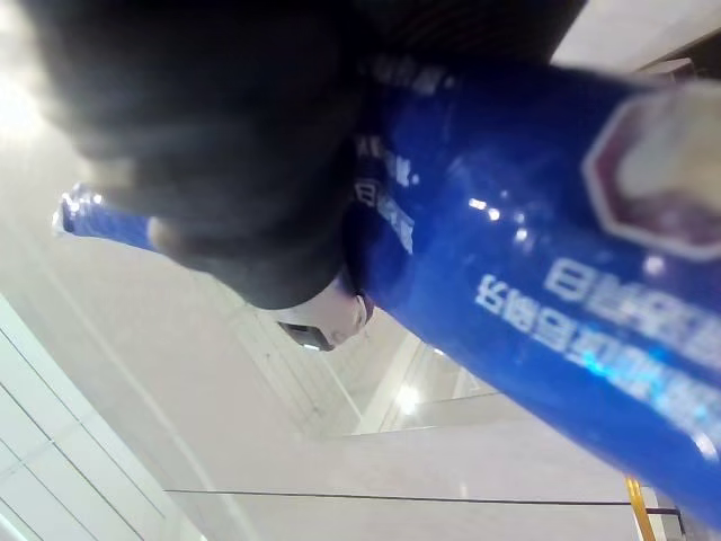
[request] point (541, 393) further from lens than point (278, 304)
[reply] no
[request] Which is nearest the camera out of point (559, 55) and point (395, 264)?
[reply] point (395, 264)
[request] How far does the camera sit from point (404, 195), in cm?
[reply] 7.4
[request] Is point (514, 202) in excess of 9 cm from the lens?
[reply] no
